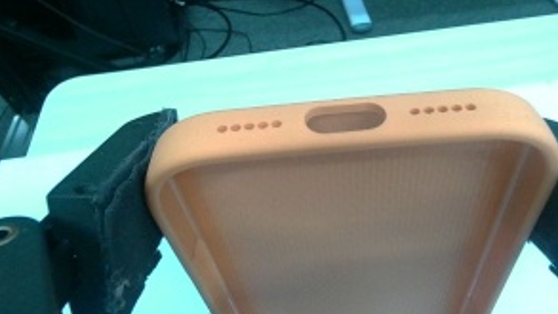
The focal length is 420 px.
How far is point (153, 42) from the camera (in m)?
1.287
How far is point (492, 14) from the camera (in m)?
1.481
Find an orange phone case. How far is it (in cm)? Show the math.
Pixel: (345, 210)
Edges: (162, 230), (541, 207)
Apparent size = √((541 − 162)² + (230 − 207)²) = 380 px
Physical size ≈ 7.1 cm
Distance = focal length × physical size / apparent size = 420 × 7.1 / 380 = 7.8 cm
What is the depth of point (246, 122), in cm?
7.3
